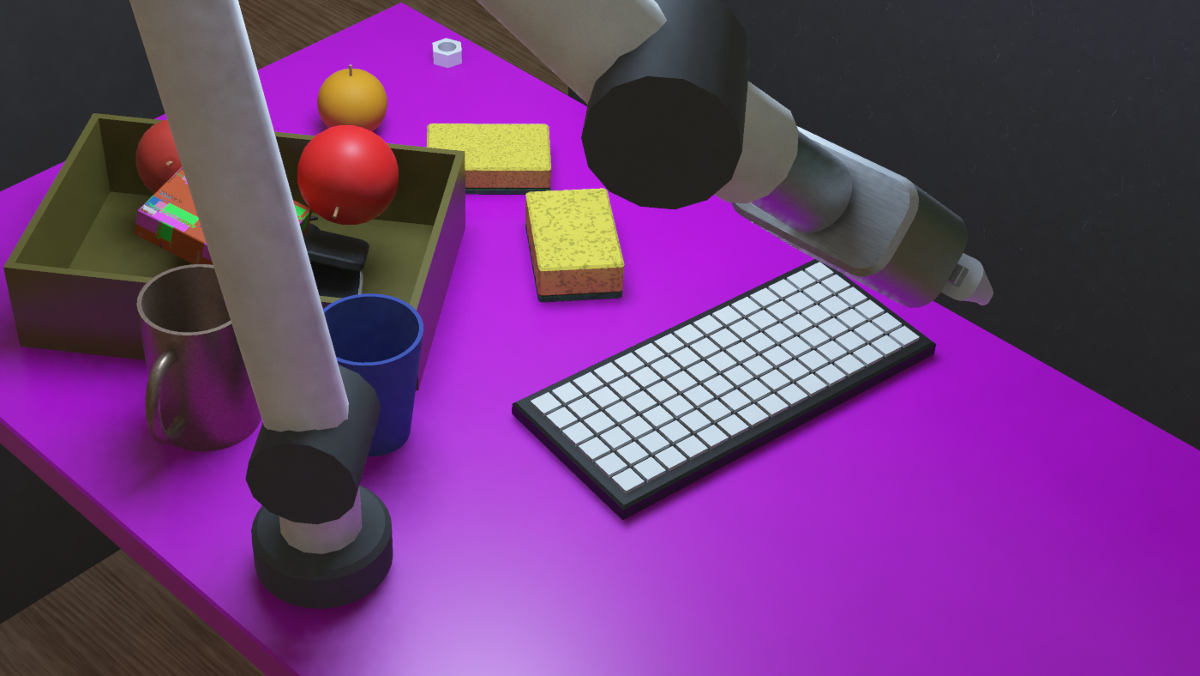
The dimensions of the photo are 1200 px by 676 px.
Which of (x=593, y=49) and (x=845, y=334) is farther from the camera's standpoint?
(x=845, y=334)

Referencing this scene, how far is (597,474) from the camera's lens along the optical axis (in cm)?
129.7

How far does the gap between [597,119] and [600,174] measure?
0.029 meters

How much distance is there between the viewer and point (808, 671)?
1190 millimetres

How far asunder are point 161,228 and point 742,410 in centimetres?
44.2

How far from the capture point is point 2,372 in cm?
137.2

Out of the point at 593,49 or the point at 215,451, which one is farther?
the point at 215,451

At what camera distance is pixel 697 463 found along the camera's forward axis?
4.295 ft

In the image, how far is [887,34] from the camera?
1.719 meters

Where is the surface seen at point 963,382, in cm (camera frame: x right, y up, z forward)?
(27.2, -3.3, 140.7)

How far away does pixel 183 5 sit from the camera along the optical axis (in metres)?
0.949

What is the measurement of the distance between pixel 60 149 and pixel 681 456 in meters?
0.965

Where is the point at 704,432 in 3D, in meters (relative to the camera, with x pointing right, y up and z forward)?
(0.074, -0.067, 1.329)

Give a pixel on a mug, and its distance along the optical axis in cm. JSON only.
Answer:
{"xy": [194, 365], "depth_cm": 126.6}

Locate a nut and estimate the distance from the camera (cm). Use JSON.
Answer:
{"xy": [447, 52], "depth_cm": 170.0}

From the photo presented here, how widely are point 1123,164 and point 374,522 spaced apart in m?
0.753

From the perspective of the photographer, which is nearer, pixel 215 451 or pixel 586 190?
pixel 215 451

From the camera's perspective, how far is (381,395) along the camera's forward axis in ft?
4.187

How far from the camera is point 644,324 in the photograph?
4.733 ft
